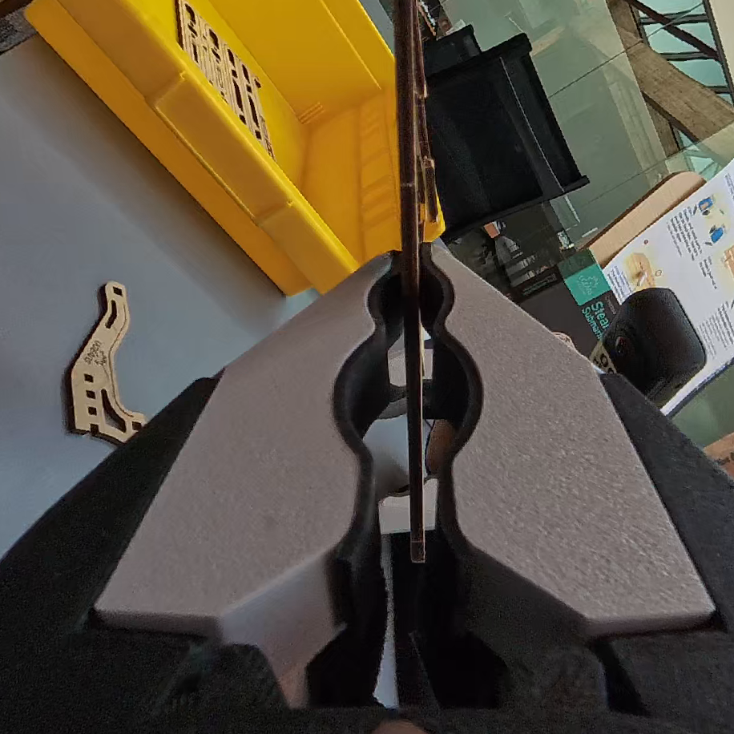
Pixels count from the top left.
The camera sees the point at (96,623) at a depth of 7 centimeters.
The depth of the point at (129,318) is 25 centimeters.
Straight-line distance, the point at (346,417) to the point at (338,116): 53 centimeters.
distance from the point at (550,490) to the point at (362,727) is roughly 3 centimeters
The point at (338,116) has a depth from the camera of 56 centimeters.
